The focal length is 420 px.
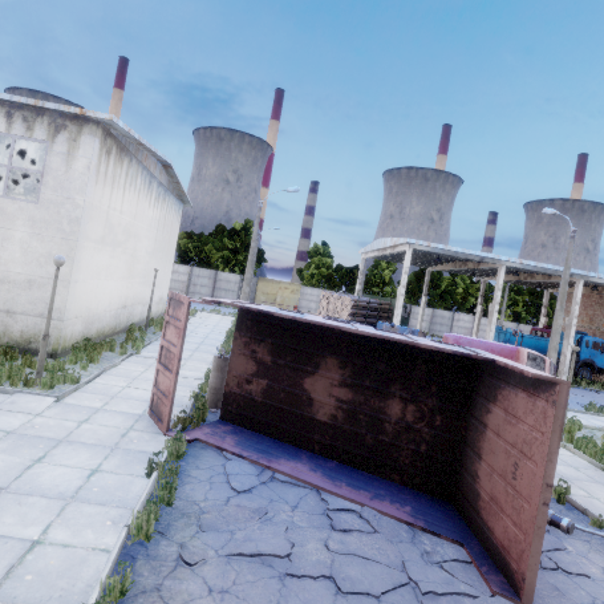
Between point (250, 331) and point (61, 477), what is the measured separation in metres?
4.90

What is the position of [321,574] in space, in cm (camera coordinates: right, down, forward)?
(25, 362, 587)

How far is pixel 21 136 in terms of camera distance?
43.3 ft

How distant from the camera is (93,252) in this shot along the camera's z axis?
594 inches

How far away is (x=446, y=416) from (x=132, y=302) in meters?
17.2

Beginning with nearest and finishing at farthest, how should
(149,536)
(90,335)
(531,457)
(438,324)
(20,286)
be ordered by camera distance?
(149,536), (531,457), (20,286), (90,335), (438,324)

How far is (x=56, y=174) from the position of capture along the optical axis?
43.8 feet

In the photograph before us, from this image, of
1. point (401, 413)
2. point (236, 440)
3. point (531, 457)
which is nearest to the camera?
point (531, 457)

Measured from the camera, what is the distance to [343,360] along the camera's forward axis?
9.50 meters

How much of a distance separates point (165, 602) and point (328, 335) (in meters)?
5.83

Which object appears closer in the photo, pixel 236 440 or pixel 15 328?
pixel 236 440

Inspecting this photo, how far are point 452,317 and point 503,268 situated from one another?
28487 mm

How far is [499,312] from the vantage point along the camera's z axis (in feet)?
205

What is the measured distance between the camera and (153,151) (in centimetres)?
1838

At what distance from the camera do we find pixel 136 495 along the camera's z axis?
271 inches

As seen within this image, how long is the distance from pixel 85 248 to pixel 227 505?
1086cm

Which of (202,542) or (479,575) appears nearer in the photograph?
(202,542)

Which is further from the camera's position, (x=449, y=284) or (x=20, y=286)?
(x=449, y=284)

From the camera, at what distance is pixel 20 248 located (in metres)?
13.4

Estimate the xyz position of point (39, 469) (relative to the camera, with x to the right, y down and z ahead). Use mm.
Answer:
(-4410, 2788, 7071)

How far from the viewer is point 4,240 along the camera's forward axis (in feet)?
43.6

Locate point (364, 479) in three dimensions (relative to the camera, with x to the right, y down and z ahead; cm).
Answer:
(124, 358, 885)

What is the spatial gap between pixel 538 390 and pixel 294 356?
16.8ft
